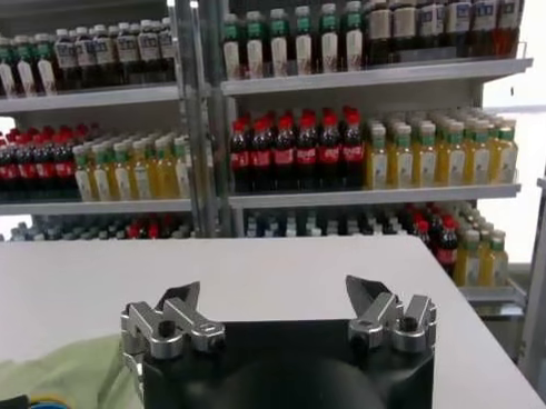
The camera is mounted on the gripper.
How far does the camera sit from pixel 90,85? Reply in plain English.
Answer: About 121.1 centimetres from the camera.
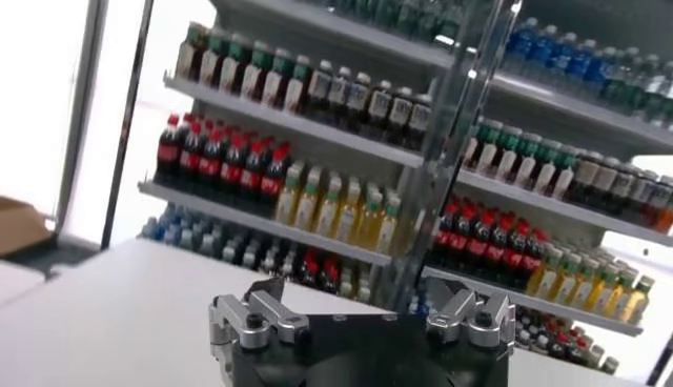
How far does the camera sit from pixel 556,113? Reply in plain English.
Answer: About 130.0 centimetres from the camera.
